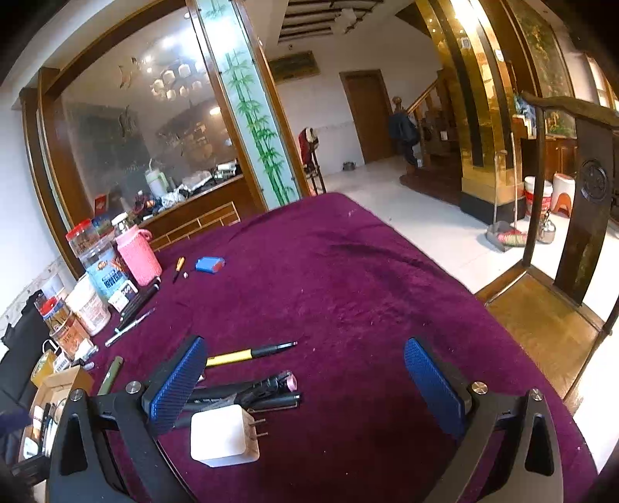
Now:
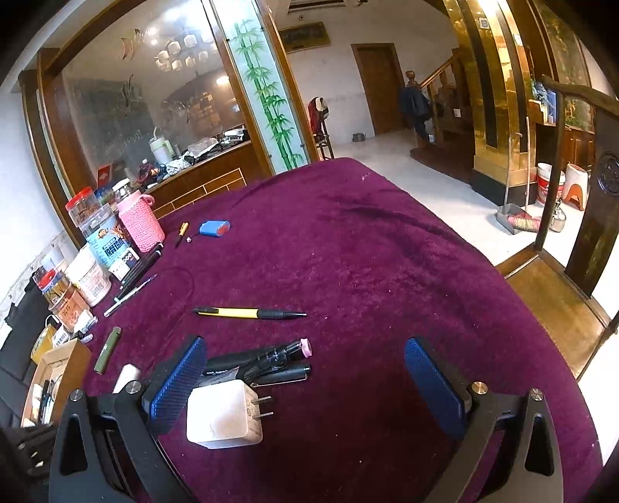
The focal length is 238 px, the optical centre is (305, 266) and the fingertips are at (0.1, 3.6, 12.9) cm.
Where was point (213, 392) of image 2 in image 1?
[214, 416]
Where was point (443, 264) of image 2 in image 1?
[423, 295]
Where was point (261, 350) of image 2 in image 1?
[256, 380]
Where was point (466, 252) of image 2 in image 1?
[445, 282]
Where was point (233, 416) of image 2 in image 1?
[232, 435]
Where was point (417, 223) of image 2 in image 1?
[400, 257]
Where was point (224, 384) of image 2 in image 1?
[223, 408]
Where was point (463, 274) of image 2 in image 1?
[441, 303]
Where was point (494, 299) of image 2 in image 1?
[472, 324]
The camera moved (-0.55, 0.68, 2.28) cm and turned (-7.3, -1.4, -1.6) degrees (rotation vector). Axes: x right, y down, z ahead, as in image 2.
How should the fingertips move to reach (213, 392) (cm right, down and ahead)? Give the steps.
Match in image 1: (214, 416)
Lens distortion: too large to triangulate
Estimated depth ≈ 14.4 cm
Right of the camera ≈ -6.6 cm
Down from the camera ≈ 9.0 cm
From the fingertips = (right, down, depth) - fingertips = (-6.6, 9.0, 14.4) - (0.1, 3.6, 12.9) = (-6.7, 5.4, 1.5) cm
Would the fingertips close on that exact spot? no
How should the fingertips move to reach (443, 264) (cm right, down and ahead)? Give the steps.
Match in image 1: (423, 295)
Lens distortion: too large to triangulate
Estimated depth ≈ 19.8 cm
Right of the camera ≈ 13.0 cm
Down from the camera ≈ -0.2 cm
From the fingertips = (right, down, depth) - fingertips = (13.0, -0.2, 19.8) - (0.1, 3.6, 12.9) = (12.9, -3.8, 6.9) cm
Would the fingertips close on that exact spot? no
